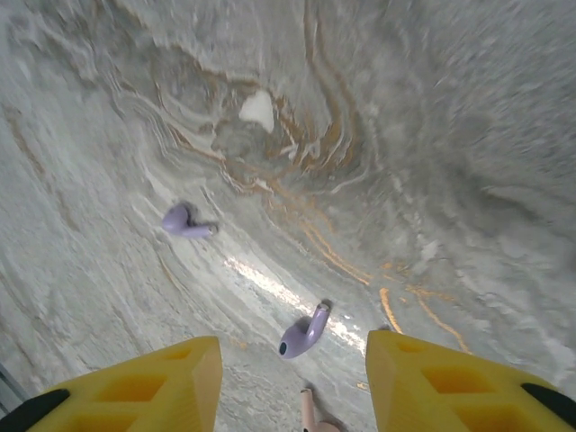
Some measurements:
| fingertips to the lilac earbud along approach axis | 6 cm. |
